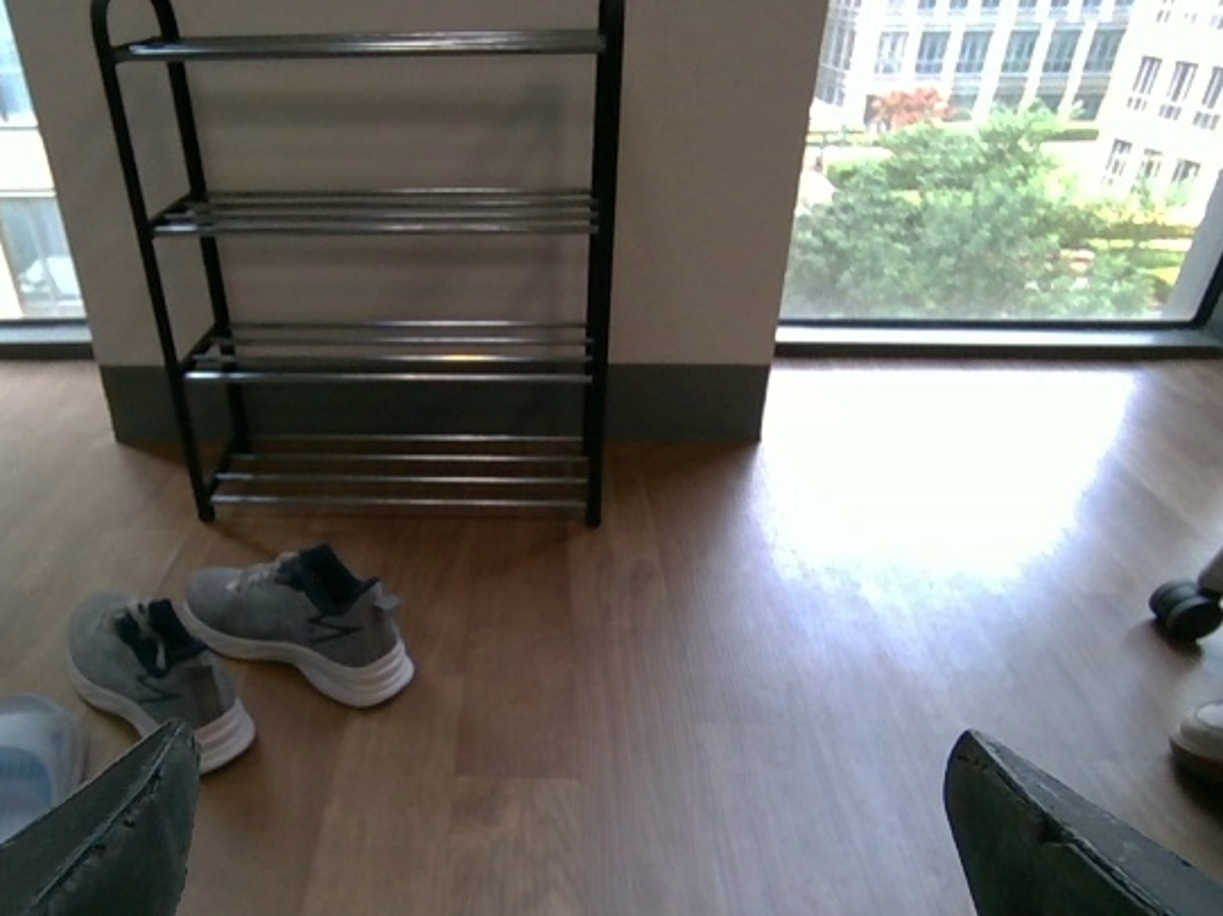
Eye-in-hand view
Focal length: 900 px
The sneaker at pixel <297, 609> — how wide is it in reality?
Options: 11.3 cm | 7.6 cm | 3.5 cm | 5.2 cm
11.3 cm
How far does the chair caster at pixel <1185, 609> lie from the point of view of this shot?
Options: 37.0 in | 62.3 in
37.0 in
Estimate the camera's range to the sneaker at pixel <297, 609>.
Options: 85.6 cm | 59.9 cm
85.6 cm
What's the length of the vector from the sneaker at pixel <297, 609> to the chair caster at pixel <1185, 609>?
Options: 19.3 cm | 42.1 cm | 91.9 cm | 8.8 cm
91.9 cm
